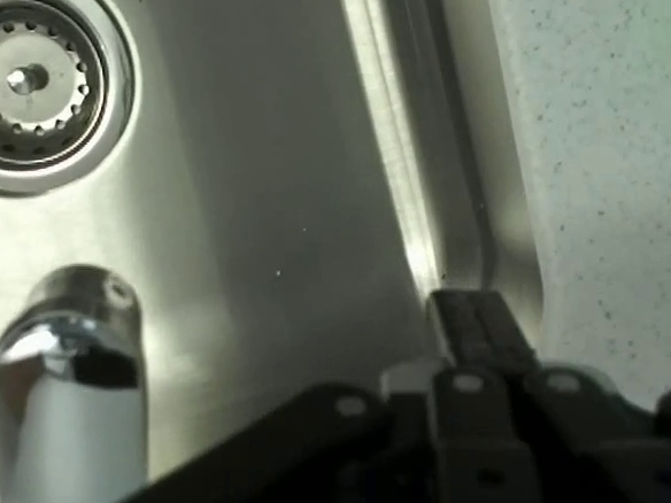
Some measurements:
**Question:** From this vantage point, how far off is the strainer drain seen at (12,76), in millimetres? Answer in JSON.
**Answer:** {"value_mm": 427}

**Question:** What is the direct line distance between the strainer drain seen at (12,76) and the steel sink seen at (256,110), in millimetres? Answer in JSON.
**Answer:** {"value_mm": 127}

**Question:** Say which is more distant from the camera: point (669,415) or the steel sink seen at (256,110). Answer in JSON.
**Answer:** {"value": "steel sink seen at (256,110)"}

